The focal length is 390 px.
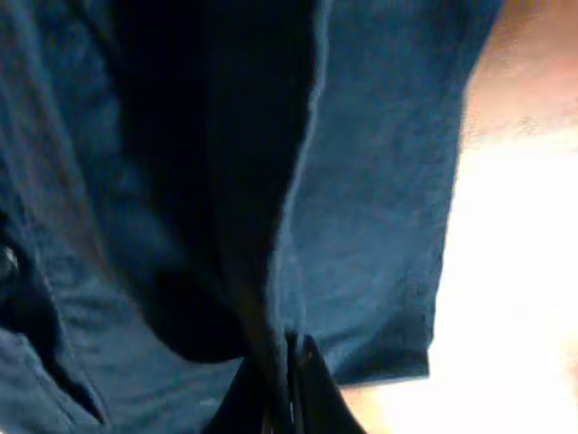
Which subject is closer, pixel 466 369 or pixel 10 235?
pixel 10 235

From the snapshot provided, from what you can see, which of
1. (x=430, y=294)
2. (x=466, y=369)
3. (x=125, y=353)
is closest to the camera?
(x=125, y=353)

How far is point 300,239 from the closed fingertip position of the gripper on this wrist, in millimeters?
155

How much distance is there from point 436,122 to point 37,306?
0.879 ft

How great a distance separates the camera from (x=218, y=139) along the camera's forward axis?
8.95 inches

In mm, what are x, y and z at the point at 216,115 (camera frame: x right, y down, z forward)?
(-42, -58, 224)

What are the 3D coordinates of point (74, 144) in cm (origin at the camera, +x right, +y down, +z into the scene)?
(-11.6, -3.9, 21.0)

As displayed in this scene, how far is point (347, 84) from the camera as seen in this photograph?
223 millimetres

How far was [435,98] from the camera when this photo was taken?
235 millimetres

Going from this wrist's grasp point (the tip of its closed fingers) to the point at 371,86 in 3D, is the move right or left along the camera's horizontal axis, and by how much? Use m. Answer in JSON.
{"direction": "right", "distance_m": 0.049}

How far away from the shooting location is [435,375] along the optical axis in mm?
310

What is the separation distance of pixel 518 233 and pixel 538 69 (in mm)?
112

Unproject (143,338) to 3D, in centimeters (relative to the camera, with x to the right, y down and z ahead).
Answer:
(-9.4, 7.9, 25.3)

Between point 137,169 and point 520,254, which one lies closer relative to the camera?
point 137,169

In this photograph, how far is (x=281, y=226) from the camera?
239 millimetres

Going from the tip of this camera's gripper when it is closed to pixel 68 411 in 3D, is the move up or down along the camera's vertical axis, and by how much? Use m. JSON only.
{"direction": "down", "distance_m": 0.094}

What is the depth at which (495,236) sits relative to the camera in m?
0.279

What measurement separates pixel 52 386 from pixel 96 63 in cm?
20.0

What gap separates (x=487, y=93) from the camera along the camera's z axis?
0.804 ft

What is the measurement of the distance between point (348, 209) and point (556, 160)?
15.4cm

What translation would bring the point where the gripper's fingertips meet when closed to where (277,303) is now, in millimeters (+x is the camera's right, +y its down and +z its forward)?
(-6, 22, 158)

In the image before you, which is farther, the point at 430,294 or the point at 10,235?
the point at 430,294

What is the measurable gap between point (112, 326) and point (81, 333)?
1.9cm

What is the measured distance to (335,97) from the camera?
22.4cm

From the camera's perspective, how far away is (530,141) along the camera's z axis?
0.261 m

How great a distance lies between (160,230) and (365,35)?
0.534 feet

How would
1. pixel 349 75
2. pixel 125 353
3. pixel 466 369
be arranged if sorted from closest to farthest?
pixel 349 75, pixel 125 353, pixel 466 369
